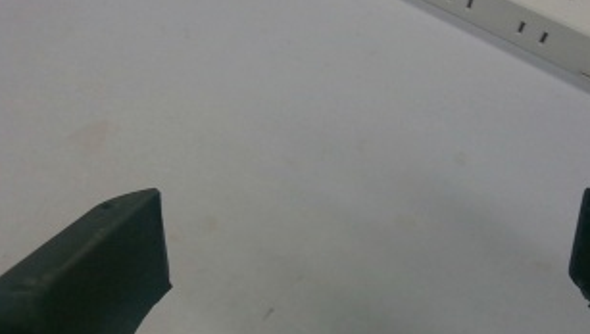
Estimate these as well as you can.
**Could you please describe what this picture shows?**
Two dark gripper fingers reach in from the left and right over a pale, lightly marked surface, with part of a light-coloured strip with outlet slots in the upper right corner.

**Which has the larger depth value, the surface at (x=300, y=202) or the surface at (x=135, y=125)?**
The surface at (x=135, y=125).

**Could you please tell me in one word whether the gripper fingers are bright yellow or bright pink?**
Dark

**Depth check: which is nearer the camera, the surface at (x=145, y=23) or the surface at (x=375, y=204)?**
The surface at (x=375, y=204).

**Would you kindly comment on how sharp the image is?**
The image is somewhat soft and grainy.

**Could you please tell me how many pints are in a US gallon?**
There are eight pints in a US gallon.

